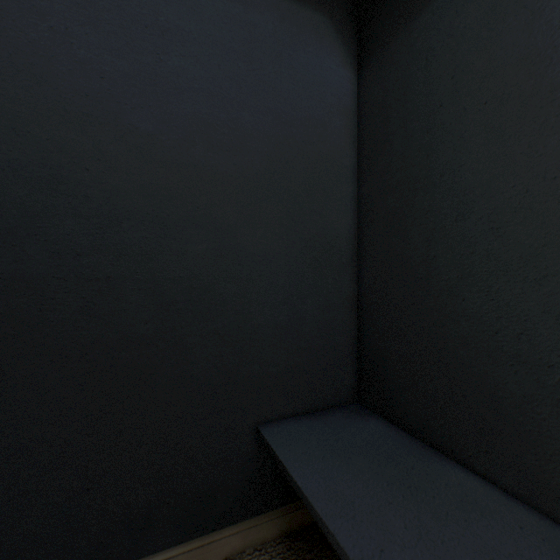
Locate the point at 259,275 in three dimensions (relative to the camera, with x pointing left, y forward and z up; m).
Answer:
(0.05, 0.74, 0.01)

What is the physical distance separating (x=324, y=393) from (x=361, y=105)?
87 centimetres

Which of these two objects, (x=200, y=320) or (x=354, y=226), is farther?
(x=354, y=226)

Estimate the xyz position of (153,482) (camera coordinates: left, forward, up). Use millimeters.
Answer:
(287, 636, -460)

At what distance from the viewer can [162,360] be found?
2.11 ft

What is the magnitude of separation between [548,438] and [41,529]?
3.08ft

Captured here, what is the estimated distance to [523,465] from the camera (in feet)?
1.57

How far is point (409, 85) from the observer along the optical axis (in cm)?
69

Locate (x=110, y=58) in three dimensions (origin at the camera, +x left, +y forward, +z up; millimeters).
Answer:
(363, 601, 476)

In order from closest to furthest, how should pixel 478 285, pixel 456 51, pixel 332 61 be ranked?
pixel 478 285 < pixel 456 51 < pixel 332 61

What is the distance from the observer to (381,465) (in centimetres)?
58

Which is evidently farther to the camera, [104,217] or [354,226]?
[354,226]

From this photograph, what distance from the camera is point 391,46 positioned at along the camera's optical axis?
75cm

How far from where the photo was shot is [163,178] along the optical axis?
0.64 meters

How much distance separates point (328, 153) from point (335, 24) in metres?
0.39

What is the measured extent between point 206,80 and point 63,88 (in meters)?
0.30

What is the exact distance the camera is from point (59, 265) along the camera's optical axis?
56cm

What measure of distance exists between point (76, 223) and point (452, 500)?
0.88 meters

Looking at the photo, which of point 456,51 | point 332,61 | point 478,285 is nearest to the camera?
point 478,285

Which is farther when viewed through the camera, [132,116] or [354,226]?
[354,226]

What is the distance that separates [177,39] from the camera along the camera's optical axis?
2.15 ft

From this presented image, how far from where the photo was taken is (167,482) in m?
0.65

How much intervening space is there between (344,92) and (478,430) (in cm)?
94
